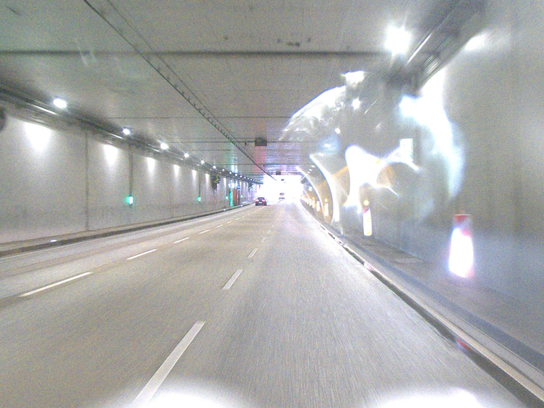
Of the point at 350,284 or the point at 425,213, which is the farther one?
the point at 425,213

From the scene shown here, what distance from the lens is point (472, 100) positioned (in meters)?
10.4

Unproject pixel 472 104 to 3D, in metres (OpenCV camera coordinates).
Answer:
(3.69, -1.75, 10.44)

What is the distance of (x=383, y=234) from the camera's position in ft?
68.0

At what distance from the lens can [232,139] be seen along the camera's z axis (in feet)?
118

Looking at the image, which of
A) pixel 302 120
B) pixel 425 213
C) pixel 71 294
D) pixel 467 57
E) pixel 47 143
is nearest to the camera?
pixel 71 294

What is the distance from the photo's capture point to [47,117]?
2224cm

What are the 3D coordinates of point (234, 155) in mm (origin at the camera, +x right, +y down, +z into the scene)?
(-3158, -3942, 49091)

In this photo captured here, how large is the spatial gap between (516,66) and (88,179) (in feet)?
71.6

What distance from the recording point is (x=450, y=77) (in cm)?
1192

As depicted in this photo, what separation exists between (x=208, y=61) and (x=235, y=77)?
83.6 inches

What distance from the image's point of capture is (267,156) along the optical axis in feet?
166

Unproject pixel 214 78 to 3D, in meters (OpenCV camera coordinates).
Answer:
(-1.74, -3.66, 17.75)

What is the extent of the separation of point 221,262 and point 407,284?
572cm

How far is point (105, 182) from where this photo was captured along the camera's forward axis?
95.3ft

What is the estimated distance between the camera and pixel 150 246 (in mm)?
20229

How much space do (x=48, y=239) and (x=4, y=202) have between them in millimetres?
2771

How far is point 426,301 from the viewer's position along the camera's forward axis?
9340 millimetres

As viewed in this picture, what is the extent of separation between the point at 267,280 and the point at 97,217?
18.0 metres

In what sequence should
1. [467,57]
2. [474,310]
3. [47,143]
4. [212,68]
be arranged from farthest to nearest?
[47,143], [212,68], [467,57], [474,310]

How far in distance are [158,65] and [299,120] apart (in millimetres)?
11946

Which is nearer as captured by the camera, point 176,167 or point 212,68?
point 212,68
